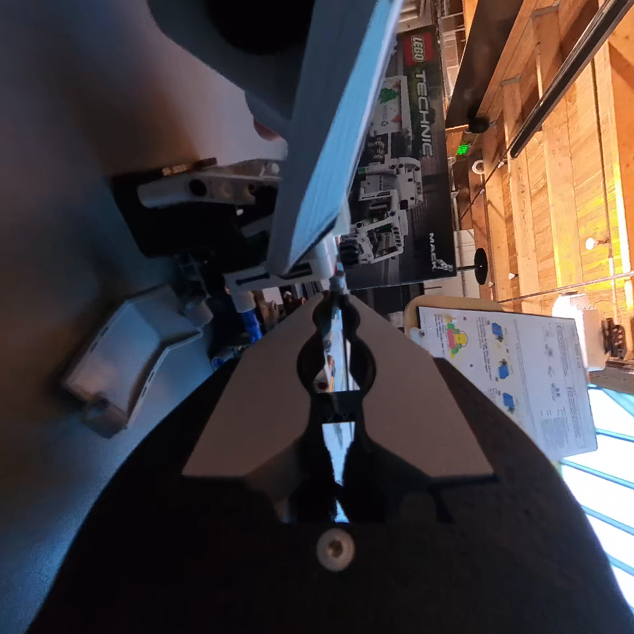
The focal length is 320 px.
1. what is distance of the surface at (32, 282) to the camera
Answer in mm.
The surface at (32, 282) sits 82 mm from the camera.
2. Calculate the distance from the surface at (528, 110) to the surface at (495, 15). Answer in mm.
The surface at (528, 110) and the surface at (495, 15) sit about 1334 mm from each other.
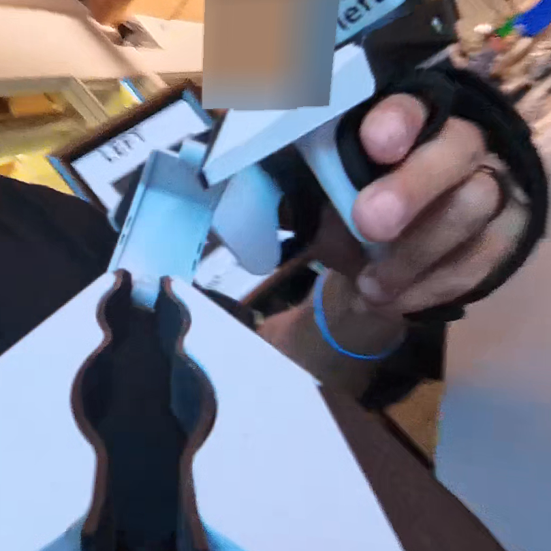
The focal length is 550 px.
3. what is distance of the surface at (434, 268) to the camera
Answer in mm.
The surface at (434, 268) sits 249 mm from the camera.
4. Calculate the distance from the surface at (434, 268) to the surface at (515, 534). Answer in mm.
The surface at (434, 268) and the surface at (515, 534) sit about 103 mm from each other.
